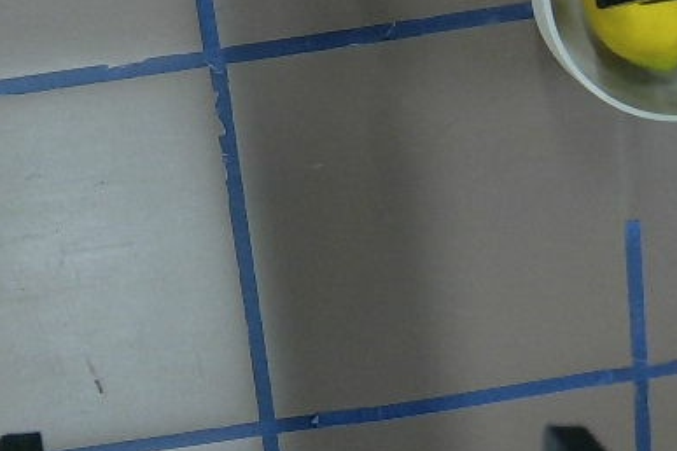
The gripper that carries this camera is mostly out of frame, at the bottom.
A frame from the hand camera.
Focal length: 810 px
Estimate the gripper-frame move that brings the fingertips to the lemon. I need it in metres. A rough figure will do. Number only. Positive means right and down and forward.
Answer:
(+0.20, -0.09, +0.28)
